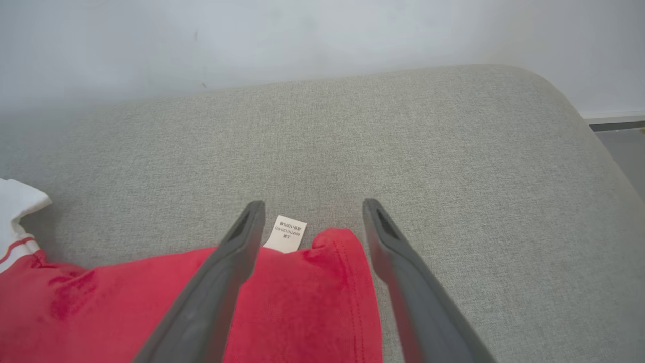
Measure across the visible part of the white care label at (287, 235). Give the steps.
Actual span ≈ 2.6 cm
Edges: (271, 230), (301, 240)
Apparent span = √((301 - 271)² + (240 - 230)²) = 32 px
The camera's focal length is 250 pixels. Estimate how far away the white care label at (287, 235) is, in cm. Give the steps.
Depth = focal length · actual span / apparent span = 250 · 2.6 / 32 = 20.3 cm
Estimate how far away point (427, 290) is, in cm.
6.7
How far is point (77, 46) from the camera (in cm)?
35.5
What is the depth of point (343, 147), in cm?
24.2
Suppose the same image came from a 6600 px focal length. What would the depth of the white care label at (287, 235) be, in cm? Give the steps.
Depth = focal length · actual span / apparent span = 6600 · 2.6 / 32 = 536.2 cm
